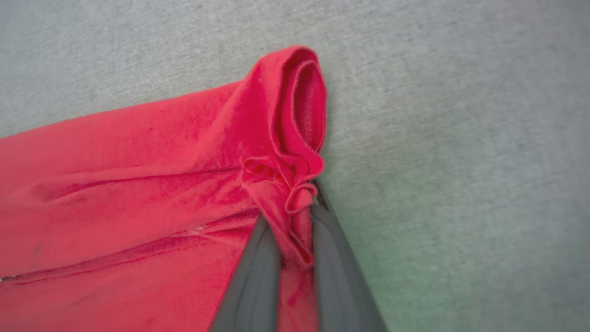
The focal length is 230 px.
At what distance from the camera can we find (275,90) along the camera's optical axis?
9.0 cm

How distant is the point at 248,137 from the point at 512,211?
0.115 meters

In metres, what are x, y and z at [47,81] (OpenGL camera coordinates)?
(-0.163, 0.055, -0.140)

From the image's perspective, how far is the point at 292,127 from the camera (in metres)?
0.091

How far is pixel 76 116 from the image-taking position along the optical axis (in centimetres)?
13.0

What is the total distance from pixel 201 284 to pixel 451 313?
109 millimetres

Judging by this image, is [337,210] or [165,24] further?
[165,24]

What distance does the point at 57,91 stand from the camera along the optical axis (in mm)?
136

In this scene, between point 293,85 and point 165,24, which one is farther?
point 165,24

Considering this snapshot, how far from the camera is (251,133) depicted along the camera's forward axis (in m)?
0.098

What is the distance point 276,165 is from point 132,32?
12.5cm

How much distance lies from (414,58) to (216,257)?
127mm

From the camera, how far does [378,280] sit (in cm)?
9.7

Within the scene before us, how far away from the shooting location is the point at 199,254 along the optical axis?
0.103m

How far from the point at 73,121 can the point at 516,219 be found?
0.722 ft

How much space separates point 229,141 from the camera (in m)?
0.098

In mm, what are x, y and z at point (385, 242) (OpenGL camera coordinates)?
(40, -34, -97)

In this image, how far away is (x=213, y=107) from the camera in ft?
0.345

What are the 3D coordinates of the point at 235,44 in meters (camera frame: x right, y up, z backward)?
(-0.030, 0.063, -0.116)

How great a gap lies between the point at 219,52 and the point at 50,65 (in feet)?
0.419

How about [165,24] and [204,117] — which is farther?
[165,24]
